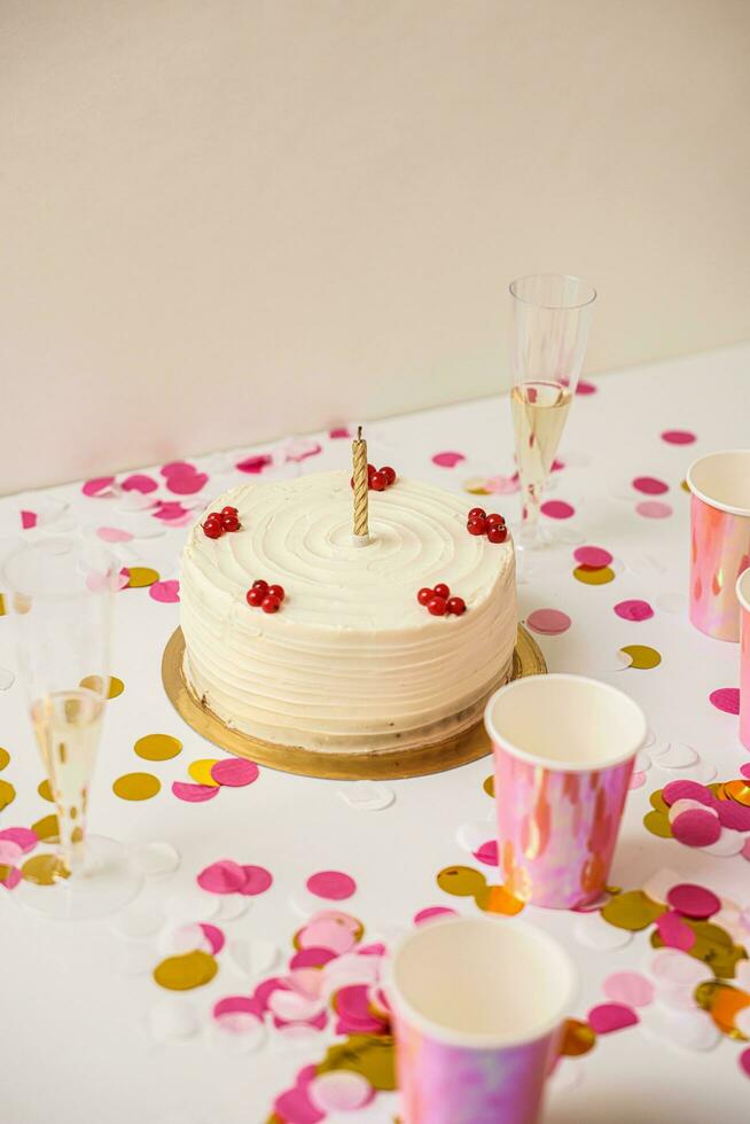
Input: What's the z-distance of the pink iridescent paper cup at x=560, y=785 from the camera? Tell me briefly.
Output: From the lens, the pink iridescent paper cup at x=560, y=785 is about 97.0 cm away.
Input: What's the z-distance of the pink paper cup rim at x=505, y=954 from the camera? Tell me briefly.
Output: From the lens, the pink paper cup rim at x=505, y=954 is about 89.5 cm away.
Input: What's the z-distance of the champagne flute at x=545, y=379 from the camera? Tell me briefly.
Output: From the lens, the champagne flute at x=545, y=379 is about 123.0 cm away.
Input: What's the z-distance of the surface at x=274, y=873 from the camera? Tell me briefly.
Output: From the lens, the surface at x=274, y=873 is about 102.4 cm away.
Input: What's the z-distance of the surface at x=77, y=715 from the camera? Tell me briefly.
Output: From the lens, the surface at x=77, y=715 is about 97.0 cm away.
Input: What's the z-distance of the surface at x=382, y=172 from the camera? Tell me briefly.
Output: From the lens, the surface at x=382, y=172 is about 136.5 cm away.
